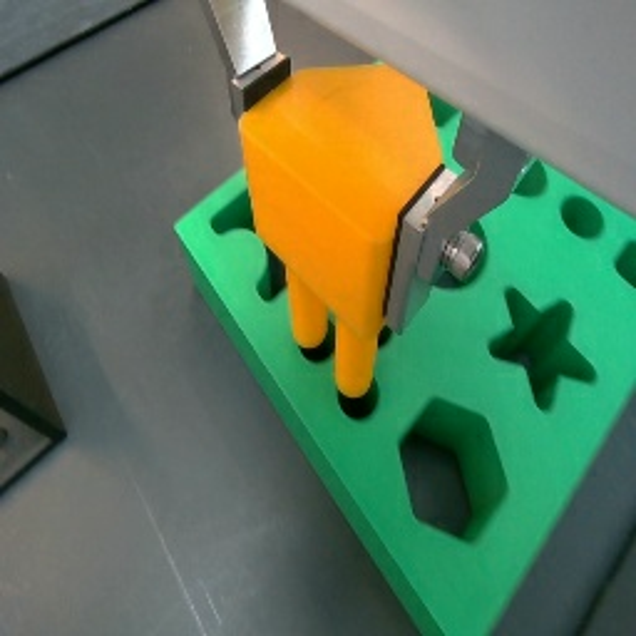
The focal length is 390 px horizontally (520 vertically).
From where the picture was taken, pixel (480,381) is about 20.5 centimetres away.
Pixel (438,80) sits 7.6 centimetres from the camera.
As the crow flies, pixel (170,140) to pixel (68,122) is 9.8 centimetres.
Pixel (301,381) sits 20.5 centimetres from the camera.
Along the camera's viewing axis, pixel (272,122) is 13.1 centimetres out.
